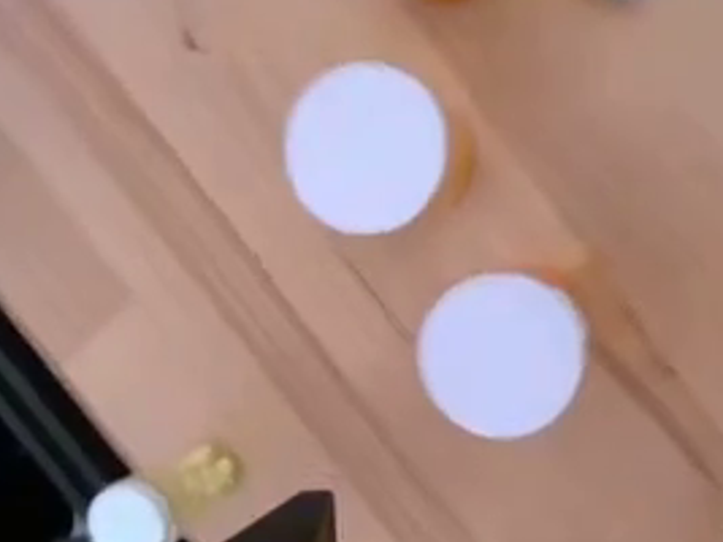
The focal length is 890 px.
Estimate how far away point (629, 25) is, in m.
0.28
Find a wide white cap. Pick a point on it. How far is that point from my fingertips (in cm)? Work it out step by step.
Where the fingertips would meet: at (556, 526), depth ≈ 10.9 cm
Wide white cap: at (366, 131), depth ≈ 23.3 cm
Ahead = object depth - fingertip depth = 23.3 - 10.9 = 12.4 cm
Right of the fingertips ≈ -3.8 cm
Down from the fingertips ≈ -8.3 cm
Total distance = sqrt(ahead^2 + right^2 + down^2) = sqrt(12.4^2 + (-3.8)^2 + (-8.3)^2) = 15.4 cm
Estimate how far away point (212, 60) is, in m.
0.30
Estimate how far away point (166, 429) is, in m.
0.34
